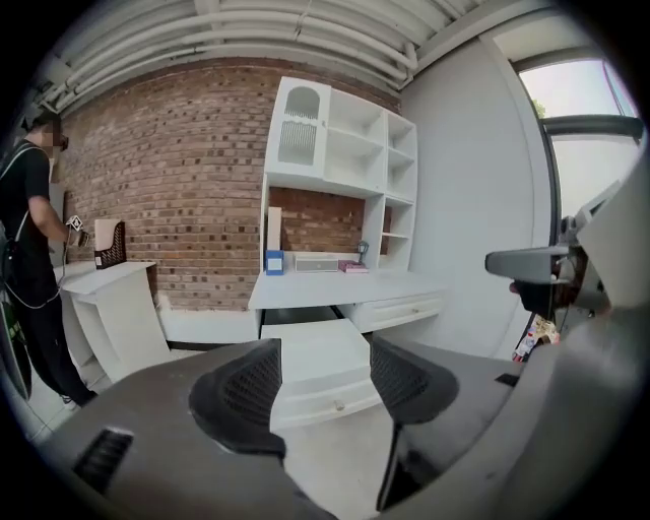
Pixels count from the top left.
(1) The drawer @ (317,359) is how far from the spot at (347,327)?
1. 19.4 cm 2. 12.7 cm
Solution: 1.
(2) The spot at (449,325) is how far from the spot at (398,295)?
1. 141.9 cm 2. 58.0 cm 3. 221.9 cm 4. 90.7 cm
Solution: 2.
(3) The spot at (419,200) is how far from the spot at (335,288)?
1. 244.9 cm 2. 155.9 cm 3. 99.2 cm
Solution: 3.
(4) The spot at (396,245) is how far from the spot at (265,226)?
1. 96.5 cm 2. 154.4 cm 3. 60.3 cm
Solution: 1.
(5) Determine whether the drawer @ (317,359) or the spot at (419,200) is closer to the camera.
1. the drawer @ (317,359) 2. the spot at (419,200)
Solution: 1.
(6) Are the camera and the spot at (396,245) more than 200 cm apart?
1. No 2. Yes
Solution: 1.
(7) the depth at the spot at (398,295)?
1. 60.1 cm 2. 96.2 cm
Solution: 1.
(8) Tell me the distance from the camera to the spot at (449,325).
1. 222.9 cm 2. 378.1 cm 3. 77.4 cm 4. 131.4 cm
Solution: 3.
